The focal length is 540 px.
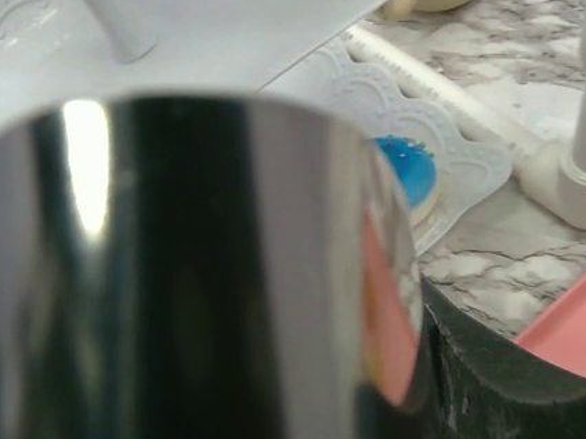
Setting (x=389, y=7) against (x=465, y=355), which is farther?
(x=389, y=7)

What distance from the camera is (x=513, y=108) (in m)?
0.336

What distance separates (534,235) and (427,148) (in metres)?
0.084

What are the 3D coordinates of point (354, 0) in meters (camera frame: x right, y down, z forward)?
(0.024, -0.084, 0.206)

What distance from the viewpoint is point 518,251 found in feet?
0.924

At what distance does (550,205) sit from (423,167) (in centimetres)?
7.0

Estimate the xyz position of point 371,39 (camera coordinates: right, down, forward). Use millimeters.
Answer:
(54, -125, 371)

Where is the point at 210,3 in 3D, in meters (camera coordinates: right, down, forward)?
(-0.037, -0.099, 0.248)

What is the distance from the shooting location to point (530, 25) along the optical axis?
371mm

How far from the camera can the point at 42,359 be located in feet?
0.275

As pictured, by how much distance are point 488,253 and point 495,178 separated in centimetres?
4.1

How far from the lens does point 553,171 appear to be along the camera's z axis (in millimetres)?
266

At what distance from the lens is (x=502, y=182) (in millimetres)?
282

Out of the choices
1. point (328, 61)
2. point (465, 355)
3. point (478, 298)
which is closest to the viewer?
point (465, 355)

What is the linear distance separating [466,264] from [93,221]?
0.762 feet

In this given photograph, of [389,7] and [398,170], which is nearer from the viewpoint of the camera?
[398,170]

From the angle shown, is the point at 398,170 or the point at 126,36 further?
the point at 398,170

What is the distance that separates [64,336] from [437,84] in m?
0.292

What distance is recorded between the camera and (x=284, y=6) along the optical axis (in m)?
0.224

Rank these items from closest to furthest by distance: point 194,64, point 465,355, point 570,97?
1. point 465,355
2. point 194,64
3. point 570,97

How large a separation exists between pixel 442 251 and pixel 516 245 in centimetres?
3.9

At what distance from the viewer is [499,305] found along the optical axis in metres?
0.270

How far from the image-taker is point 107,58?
26.0cm
